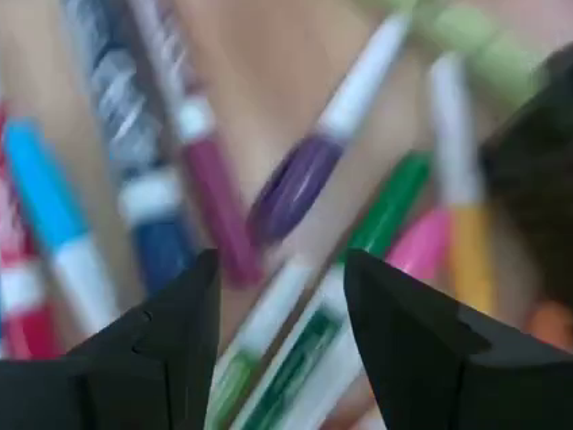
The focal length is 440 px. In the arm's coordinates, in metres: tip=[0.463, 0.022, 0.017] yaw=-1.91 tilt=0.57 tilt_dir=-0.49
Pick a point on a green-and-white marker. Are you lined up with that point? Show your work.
Green-and-white marker: at (314, 336)
Going straight down, the gripper lands at: (269, 268)
Offset right in the picture ≈ 0.013 m
Offset up in the picture ≈ -0.019 m
Picture right, in the arm's axes = (cos(yaw), sin(yaw)) = (cos(-1.91), sin(-1.91)) = (-0.333, -0.943)
Picture up, in the arm's axes = (-sin(yaw), cos(yaw)) = (0.943, -0.333)
Move = offset right × picture right + offset up × picture up = 0.013 × (-0.333, -0.943) + (-0.019) × (0.943, -0.333) = (-0.022, -0.006) m
Goal = tip + move = (0.463, 0.022) + (-0.022, -0.006) = (0.441, 0.016) m
Distance to move = √((-0.022)² + (-0.006)²) = 0.023 m
Lined up (within 0.02 m)? 0.023 ≥ 0.02, so no
